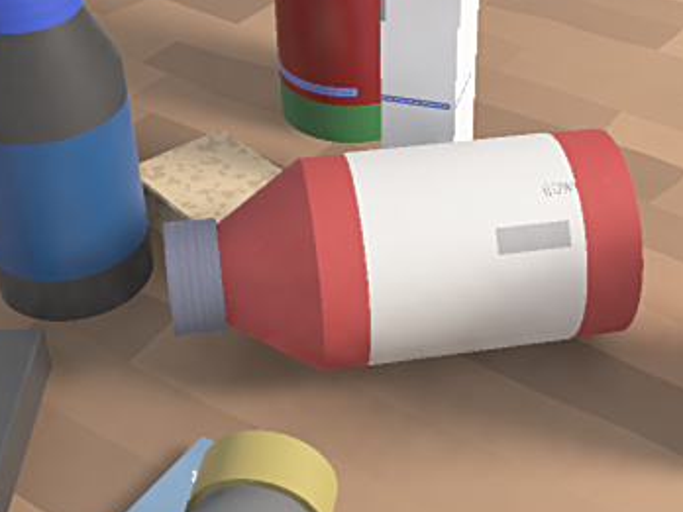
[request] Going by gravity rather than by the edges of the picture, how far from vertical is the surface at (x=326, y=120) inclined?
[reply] 0°
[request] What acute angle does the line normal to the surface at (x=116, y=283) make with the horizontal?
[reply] 0°
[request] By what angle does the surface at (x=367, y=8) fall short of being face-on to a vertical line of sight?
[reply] 90°
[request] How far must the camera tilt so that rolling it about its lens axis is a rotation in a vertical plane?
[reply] 38°
